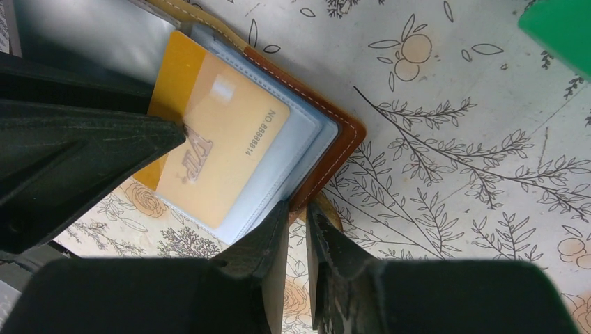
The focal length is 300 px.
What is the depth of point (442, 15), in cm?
9.7
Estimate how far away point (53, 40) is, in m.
0.133
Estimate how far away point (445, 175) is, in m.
0.124
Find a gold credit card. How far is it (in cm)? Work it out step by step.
Pixel: (233, 115)
Edges: (150, 102), (255, 168)
Span in the image = √((255 - 150)² + (168 - 102)²) = 124 px
Actual span ≈ 5.4 cm
Distance from the camera = focal length · actual span / span in the image = 300 · 5.4 / 124 = 13.1 cm
